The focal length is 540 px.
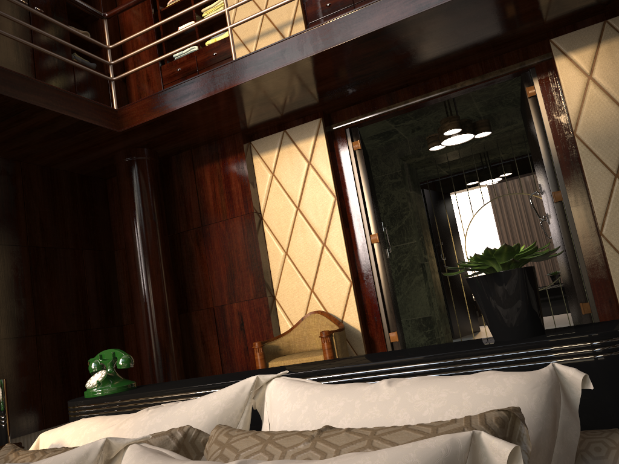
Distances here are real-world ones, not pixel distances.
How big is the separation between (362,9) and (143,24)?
2512 millimetres

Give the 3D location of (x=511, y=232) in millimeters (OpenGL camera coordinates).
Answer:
(1871, -8, -4976)

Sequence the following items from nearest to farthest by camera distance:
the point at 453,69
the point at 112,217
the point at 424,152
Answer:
1. the point at 453,69
2. the point at 112,217
3. the point at 424,152

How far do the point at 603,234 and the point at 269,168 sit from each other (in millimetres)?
2200

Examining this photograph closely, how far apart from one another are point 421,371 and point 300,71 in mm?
2385

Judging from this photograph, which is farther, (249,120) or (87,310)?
(87,310)

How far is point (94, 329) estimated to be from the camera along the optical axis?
4.02 metres

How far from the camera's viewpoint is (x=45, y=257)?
378 centimetres

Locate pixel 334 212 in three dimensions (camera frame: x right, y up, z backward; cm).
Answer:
(17, 13, -367)

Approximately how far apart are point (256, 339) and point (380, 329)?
87 centimetres

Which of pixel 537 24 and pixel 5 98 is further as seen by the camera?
pixel 537 24

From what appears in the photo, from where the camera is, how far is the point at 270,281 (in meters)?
3.82

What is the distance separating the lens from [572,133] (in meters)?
3.12

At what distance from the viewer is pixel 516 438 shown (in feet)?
2.30

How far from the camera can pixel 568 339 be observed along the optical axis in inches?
40.0

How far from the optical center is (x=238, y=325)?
382 centimetres

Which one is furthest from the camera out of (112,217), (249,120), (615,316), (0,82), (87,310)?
(112,217)

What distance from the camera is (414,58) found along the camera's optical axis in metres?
3.24

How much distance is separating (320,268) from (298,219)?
39 cm

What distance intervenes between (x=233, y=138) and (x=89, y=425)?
2.98 meters

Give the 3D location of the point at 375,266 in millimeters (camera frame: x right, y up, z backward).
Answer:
(450, -234, -3674)

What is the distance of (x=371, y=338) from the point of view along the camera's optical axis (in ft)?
11.9

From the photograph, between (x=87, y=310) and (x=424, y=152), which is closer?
(x=87, y=310)
